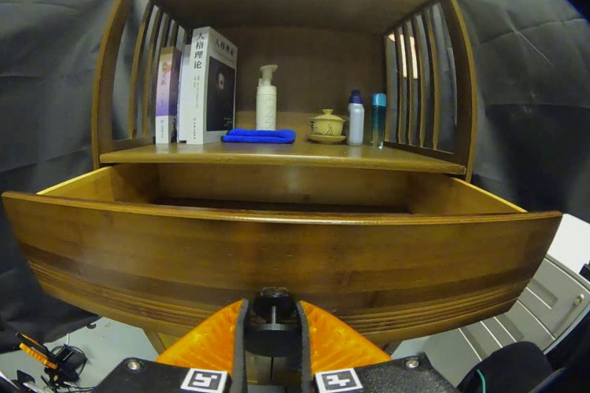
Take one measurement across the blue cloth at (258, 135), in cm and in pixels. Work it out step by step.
Real size ≈ 14.0 cm
Edges: (224, 135), (295, 136)
Size in the image = √((295 − 224)² + (136 − 135)²) = 71 px
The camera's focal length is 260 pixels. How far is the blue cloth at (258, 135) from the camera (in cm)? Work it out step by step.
Depth = focal length × real size ÷ size in the image = 260 × 14.0 ÷ 71 = 51.3 cm
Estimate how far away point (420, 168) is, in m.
0.301
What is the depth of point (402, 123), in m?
0.507
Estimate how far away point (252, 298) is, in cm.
15.8
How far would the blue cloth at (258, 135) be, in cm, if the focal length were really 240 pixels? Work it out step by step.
Depth = focal length × real size ÷ size in the image = 240 × 14.0 ÷ 71 = 47.3 cm
